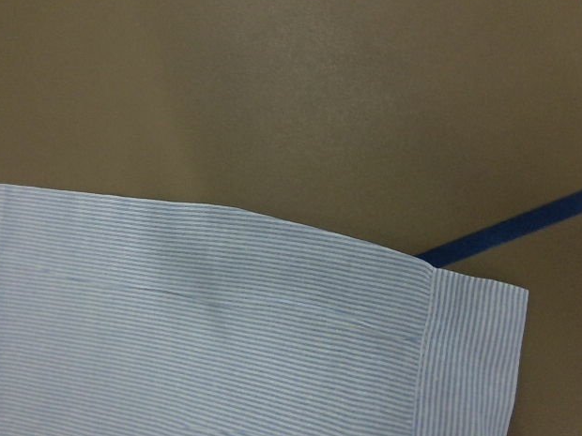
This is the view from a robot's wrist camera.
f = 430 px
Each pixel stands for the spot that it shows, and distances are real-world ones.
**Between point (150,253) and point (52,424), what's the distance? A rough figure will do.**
11 cm

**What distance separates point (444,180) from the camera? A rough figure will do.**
22 cm

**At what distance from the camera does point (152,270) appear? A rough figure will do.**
25 cm

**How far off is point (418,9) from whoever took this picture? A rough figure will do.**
23 cm

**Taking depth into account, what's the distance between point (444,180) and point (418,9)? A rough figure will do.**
9 cm

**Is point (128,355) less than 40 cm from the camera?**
yep

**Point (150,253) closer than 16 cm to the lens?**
nope

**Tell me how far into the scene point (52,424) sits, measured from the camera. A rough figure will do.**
25 cm

